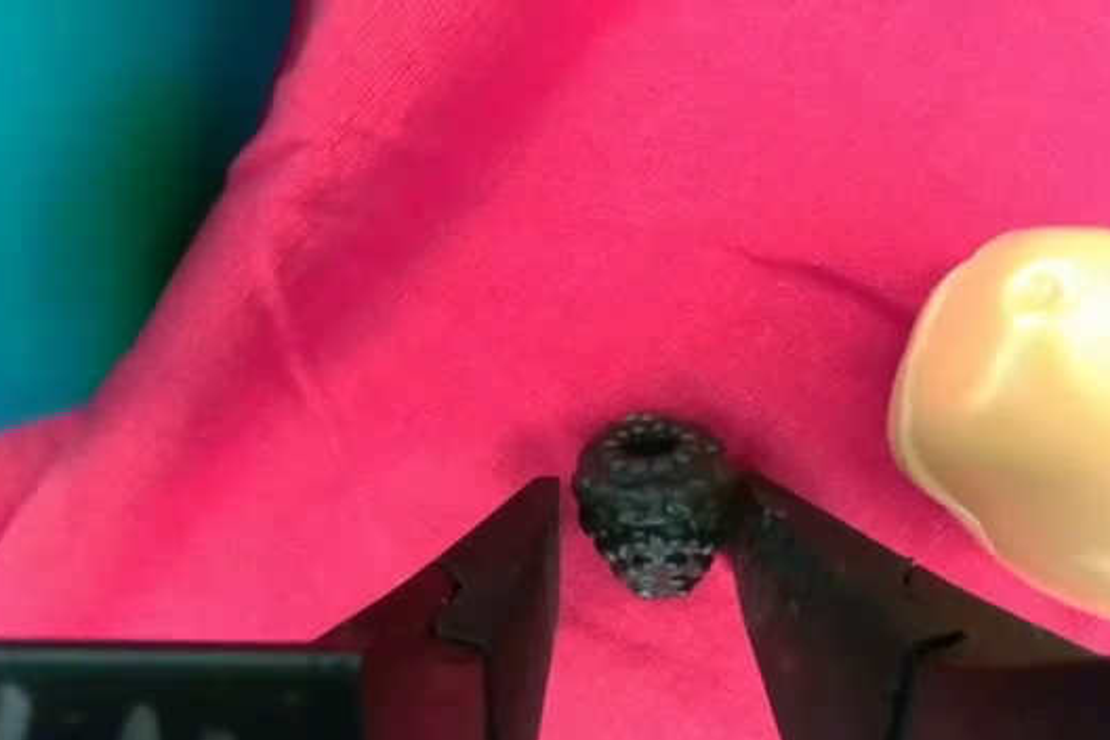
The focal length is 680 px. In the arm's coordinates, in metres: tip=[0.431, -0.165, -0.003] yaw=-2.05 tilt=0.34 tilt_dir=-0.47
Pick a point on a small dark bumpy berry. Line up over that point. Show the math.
Small dark bumpy berry: pixel (654, 476)
Where the gripper would land: (628, 505)
Error right in the picture ≈ 0.002 m
Error up in the picture ≈ 0.007 m
Picture right, in the arm's axes = (cos(yaw), sin(yaw)) = (cos(-2.05), sin(-2.05)) = (-0.461, -0.887)
Picture up, in the arm's axes = (-sin(yaw), cos(yaw)) = (0.887, -0.461)
Move = error right × picture right + error up × picture up = 0.002 × (-0.461, -0.887) + 0.007 × (0.887, -0.461) = (0.005, -0.005) m
Target = tip + move = (0.431, -0.165) + (0.005, -0.005) = (0.436, -0.170) m
Distance to move = √(0.005² + (-0.005)²) = 0.007 m
Lined up before moving (within 0.02 m)? 0.007 < 0.02, so yes
